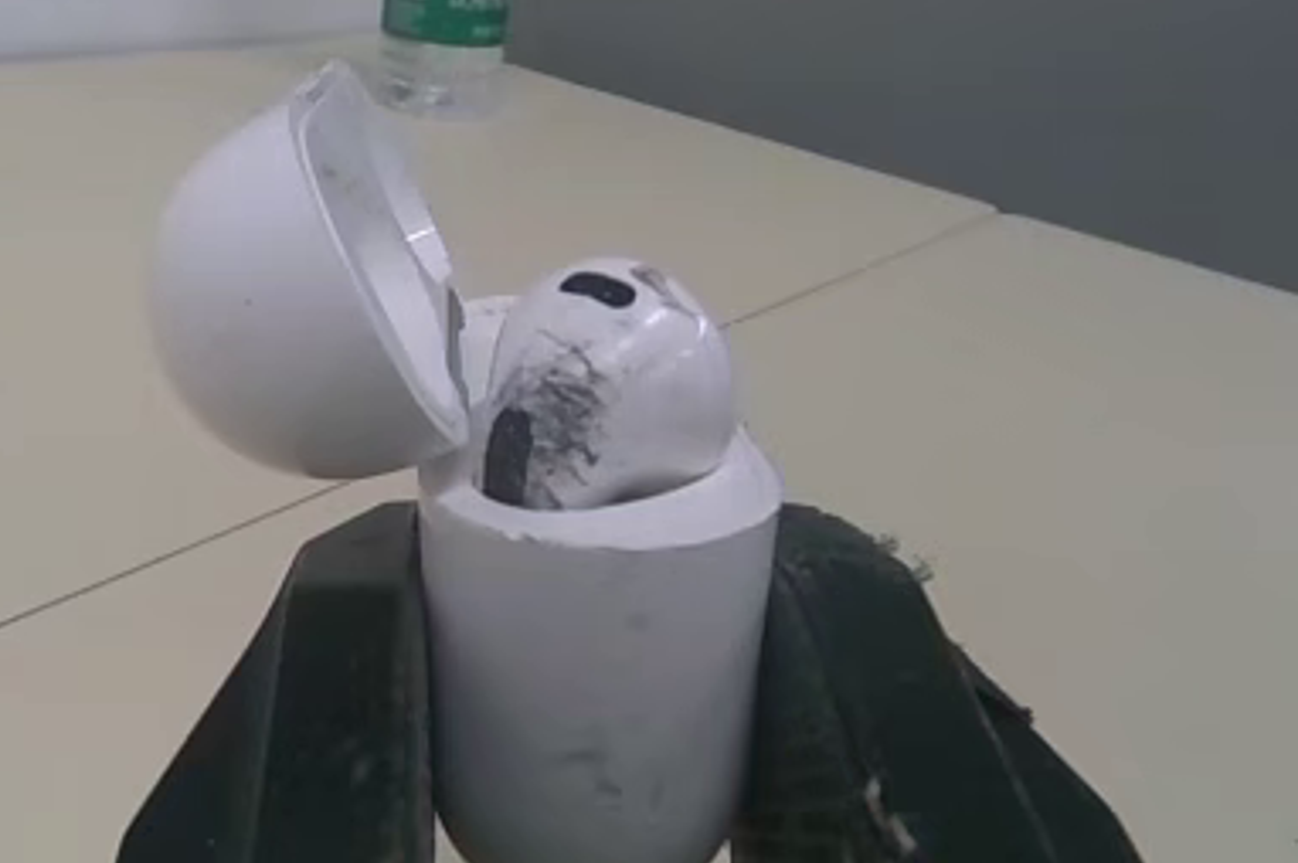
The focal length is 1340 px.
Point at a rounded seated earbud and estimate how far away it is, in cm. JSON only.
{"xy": [599, 385], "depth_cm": 6.9}
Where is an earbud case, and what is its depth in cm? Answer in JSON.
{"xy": [586, 718], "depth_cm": 7.2}
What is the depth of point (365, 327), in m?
0.068
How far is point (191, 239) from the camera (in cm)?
7.0
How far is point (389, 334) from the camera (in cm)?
6.9
